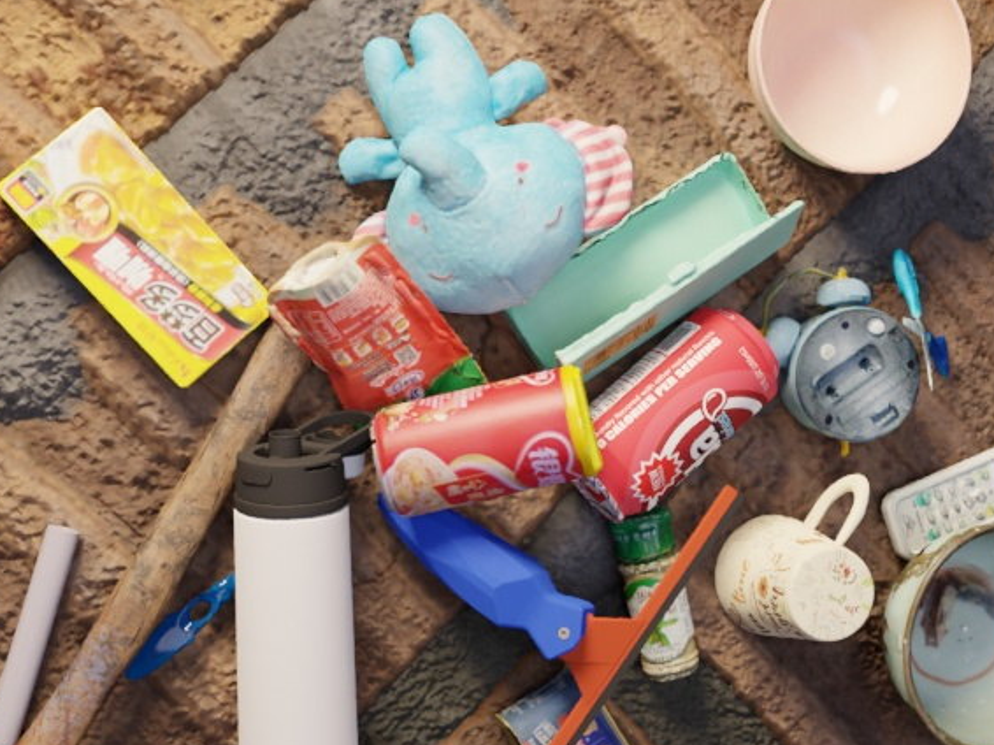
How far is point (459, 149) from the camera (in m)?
0.893
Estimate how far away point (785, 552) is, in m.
1.004
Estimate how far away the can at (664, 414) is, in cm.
101.9
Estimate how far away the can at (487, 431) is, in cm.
94.4
